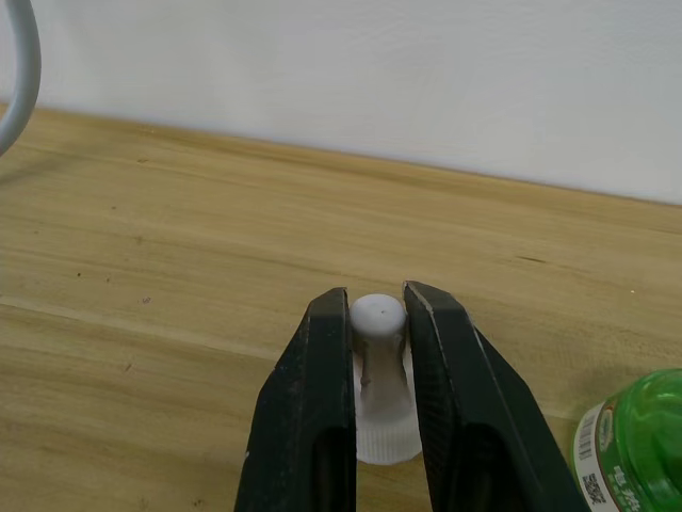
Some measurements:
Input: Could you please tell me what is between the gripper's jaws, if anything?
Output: A white object with a rounded tip
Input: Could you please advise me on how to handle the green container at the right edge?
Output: Grip it gently around its sides and keep it upright, in case there is something inside.
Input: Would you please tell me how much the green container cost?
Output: Sorry, the photo can't tell me that.
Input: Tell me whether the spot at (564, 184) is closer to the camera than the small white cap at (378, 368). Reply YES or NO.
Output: NO
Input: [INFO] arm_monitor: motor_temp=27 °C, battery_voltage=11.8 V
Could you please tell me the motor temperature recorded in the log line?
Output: The log line gives a motor temperature of 27 °C.
